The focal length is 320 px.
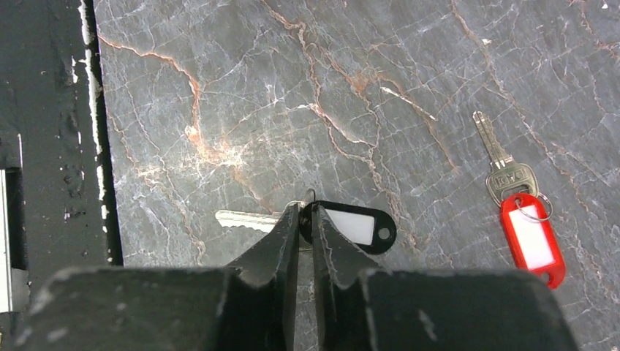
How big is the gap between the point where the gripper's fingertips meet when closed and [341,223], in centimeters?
2.0

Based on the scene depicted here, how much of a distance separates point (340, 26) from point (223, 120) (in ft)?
0.274

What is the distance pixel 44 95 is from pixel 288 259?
17.0 cm

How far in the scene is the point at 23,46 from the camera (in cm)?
17.0

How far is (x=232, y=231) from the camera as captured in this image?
0.157 meters

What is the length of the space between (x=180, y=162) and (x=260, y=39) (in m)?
0.080

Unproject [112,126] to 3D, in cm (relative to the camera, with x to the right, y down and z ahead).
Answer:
(-10.3, -2.6, 16.4)

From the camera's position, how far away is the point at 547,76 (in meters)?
0.174

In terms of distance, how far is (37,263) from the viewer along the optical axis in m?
0.152

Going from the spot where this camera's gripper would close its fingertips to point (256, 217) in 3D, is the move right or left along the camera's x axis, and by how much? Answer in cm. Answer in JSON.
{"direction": "left", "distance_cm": 2.4}

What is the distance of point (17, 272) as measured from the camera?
0.496 ft

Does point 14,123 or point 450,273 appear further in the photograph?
point 14,123

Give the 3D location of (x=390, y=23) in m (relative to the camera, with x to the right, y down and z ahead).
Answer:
(0.046, -0.086, 0.177)

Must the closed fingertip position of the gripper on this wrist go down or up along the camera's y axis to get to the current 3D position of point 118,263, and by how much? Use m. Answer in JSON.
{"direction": "down", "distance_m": 0.026}

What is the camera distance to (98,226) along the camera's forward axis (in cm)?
15.6

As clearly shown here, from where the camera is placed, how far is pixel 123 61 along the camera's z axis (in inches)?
6.71

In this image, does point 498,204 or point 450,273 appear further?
point 498,204

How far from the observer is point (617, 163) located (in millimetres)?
166

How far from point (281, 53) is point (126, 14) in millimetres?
90

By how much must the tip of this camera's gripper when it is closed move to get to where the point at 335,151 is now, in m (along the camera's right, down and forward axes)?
(0.015, -0.030, 0.015)

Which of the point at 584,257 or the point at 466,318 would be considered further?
the point at 584,257

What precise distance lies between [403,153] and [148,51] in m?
0.149

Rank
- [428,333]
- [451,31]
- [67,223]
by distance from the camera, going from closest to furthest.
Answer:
[428,333], [67,223], [451,31]

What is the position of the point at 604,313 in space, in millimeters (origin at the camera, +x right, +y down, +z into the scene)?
(145, 67, 154)

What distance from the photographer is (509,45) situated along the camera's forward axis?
176mm

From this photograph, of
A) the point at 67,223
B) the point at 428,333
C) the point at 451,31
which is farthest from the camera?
the point at 451,31
